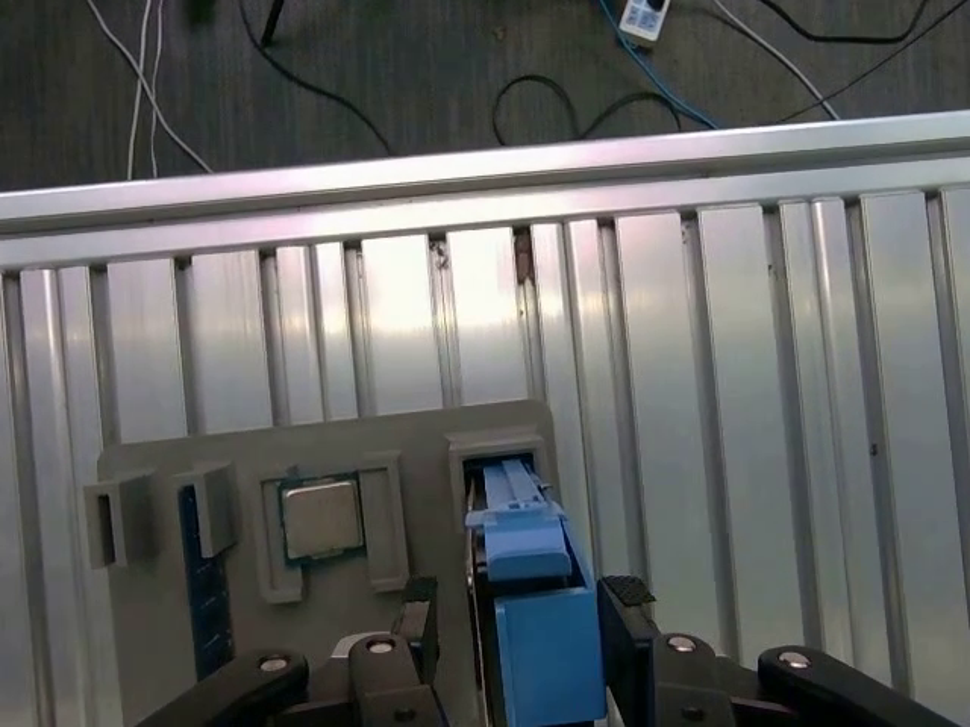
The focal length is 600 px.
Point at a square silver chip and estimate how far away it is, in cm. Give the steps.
Position in the image: (322, 514)
Edges: (317, 482), (325, 556)
Size in pixels = √((325 - 317)² + (556 - 482)²) = 74 px
Real size ≈ 3.2 cm
Depth = focal length · real size / size in pixels = 600 · 3.2 / 74 = 25.9 cm
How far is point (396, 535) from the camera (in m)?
0.262
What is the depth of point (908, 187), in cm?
28.5
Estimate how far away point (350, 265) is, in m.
0.288
